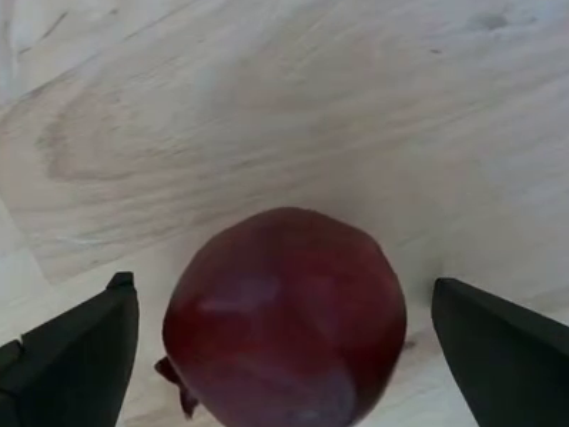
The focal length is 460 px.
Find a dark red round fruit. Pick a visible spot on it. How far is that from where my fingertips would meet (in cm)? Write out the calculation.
Where the fingertips would meet: pixel (284, 295), depth ≈ 11.0 cm
Dark red round fruit: pixel (284, 330), depth ≈ 7.5 cm
Forward = object depth - fingertip depth = 7.5 - 11.0 = -3.5 cm
Right of the fingertips ≈ -0.3 cm
Down from the fingertips ≈ 0.0 cm
Distance = √(forward² + right² + down²) = √((-3.5)² + (-0.3)² + 0.0²) = 3.5 cm
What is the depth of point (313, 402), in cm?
7.6
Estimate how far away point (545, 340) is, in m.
0.07
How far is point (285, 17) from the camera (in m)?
0.10
